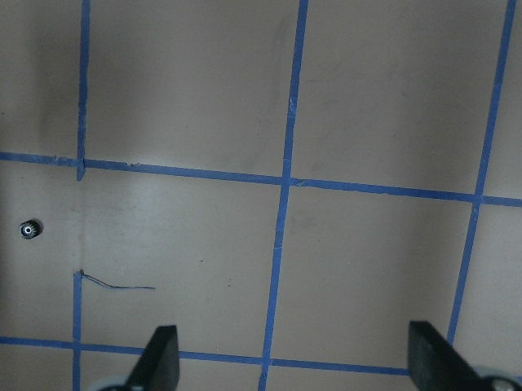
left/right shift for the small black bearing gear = Left 30 centimetres.
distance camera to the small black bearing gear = 46 centimetres.
